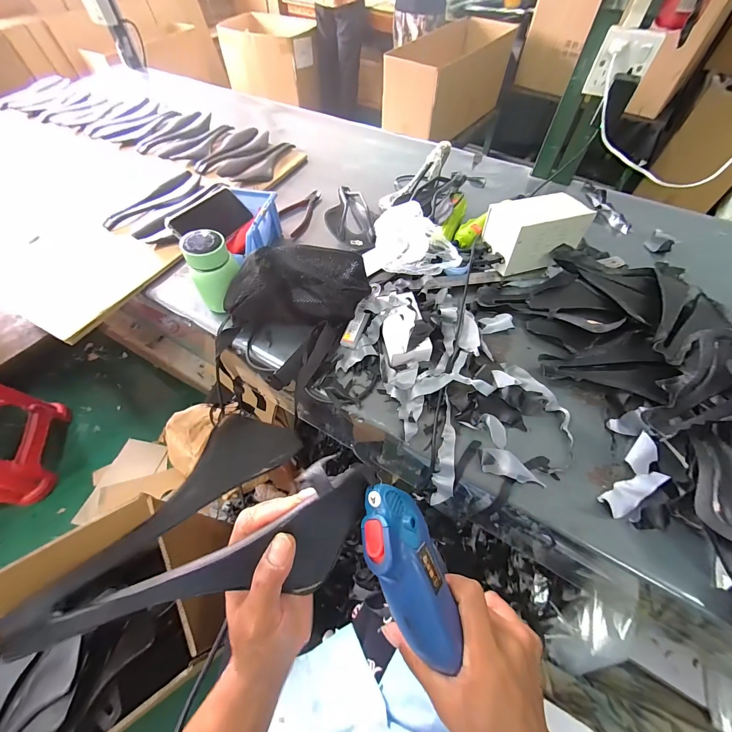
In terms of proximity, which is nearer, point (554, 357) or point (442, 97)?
point (554, 357)

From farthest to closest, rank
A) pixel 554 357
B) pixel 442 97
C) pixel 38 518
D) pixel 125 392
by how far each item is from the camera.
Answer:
pixel 442 97, pixel 125 392, pixel 38 518, pixel 554 357

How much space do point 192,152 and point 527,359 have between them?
1005 mm

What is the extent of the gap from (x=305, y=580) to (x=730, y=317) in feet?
2.443

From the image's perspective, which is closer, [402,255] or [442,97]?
[402,255]

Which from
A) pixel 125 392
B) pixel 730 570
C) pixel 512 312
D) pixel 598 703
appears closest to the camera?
pixel 730 570

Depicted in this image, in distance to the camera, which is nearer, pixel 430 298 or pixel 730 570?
pixel 730 570

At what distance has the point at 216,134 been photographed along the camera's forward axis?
3.035 ft

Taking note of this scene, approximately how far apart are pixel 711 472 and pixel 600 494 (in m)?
0.114

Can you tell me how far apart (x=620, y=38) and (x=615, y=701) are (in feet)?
4.796

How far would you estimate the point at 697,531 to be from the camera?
378 millimetres

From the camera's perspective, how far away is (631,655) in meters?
0.851

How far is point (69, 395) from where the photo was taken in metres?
1.498

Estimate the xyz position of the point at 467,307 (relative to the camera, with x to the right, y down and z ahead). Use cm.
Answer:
(17.6, -10.3, 56.2)

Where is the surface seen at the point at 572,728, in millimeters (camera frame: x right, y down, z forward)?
(281, 494, 440)

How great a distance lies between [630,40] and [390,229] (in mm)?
519

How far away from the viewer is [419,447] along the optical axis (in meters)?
0.434

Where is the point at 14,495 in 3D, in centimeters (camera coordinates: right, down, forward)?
(-130.4, 48.1, 119.6)

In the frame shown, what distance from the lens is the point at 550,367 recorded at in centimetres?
49.3

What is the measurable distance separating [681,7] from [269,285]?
806 mm

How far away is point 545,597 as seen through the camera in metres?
0.904

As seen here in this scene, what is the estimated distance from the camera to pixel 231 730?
0.216m

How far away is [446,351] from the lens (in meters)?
0.505
